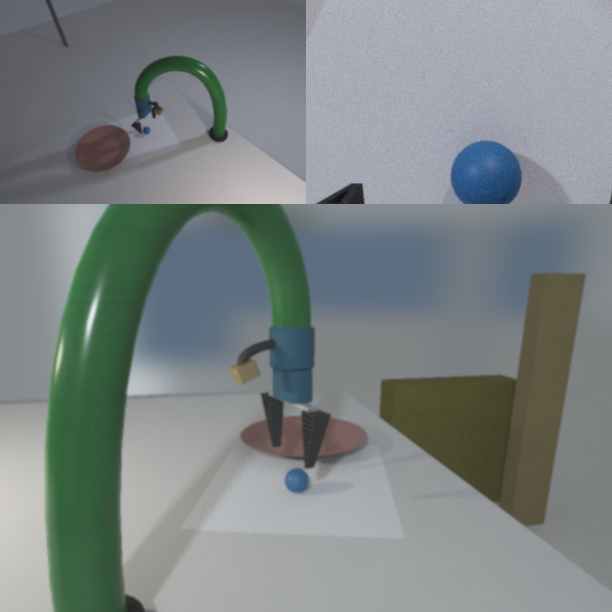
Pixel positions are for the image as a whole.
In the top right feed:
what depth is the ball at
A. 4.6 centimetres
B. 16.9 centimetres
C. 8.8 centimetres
B
